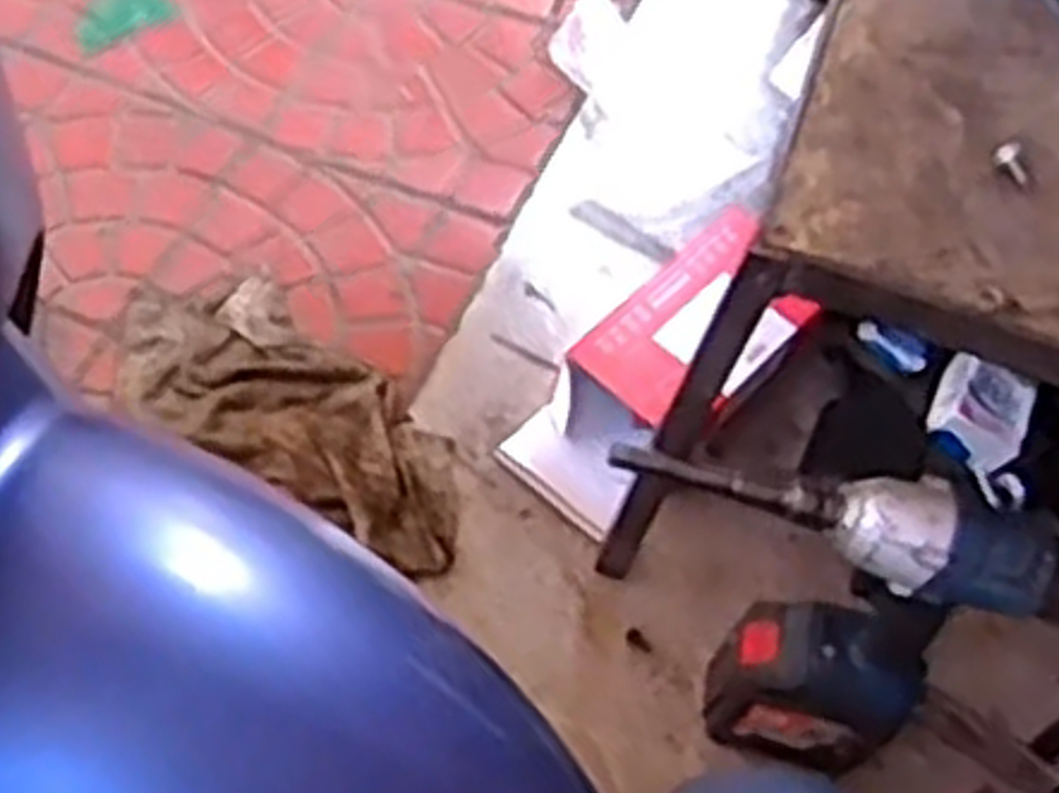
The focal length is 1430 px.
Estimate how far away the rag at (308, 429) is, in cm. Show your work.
Opposite edges: (127, 312), (459, 512)
Actual size ≈ 29.9 cm
Size in the image = √((459 - 127)² + (512 - 312)²) = 388 px
Depth = focal length × actual size / size in the image = 1430 × 29.9 / 388 = 110.2 cm
